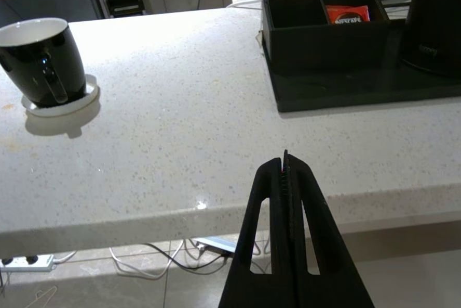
The small black cup lies, in relation to the black organizer located at (x=336, y=66), on the left side of it in the image.
The white saucer located at (x=64, y=110) is the target; the vertical direction the small black cup needs to travel in the image is down.
If the black tray located at (x=396, y=82) were picked up and set down at the small black cup, it would have traveled across the image to the left.
To place the white saucer located at (x=64, y=110) at the black tray located at (x=396, y=82), the robot would have to move it horizontally to the right in the image.
